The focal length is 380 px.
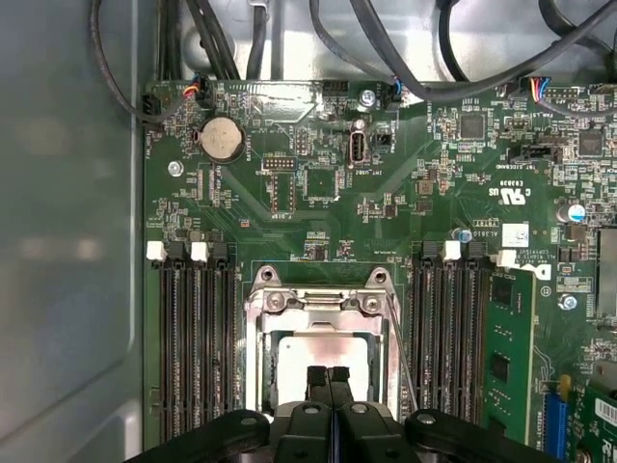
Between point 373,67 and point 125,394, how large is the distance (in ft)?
0.670

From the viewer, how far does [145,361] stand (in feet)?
0.627

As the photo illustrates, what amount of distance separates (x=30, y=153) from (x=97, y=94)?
48 mm

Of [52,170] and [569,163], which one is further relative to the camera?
[569,163]

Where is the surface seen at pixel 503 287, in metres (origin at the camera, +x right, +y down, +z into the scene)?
(0.088, 0.023, 0.169)

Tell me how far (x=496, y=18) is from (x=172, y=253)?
7.99 inches

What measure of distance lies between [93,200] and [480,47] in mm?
201

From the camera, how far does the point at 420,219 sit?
0.188 metres

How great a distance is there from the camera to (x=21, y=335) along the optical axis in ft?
0.380

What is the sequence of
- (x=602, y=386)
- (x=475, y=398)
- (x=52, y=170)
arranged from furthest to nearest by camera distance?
(x=475, y=398) → (x=602, y=386) → (x=52, y=170)

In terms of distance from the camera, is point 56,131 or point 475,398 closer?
point 56,131

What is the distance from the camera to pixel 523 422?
6.18 inches

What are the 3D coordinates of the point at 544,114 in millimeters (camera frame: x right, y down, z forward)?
(117, -60, 186)

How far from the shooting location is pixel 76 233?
14.2cm

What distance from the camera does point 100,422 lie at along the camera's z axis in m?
0.160

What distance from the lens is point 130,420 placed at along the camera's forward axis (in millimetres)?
187

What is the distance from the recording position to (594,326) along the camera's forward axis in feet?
0.614

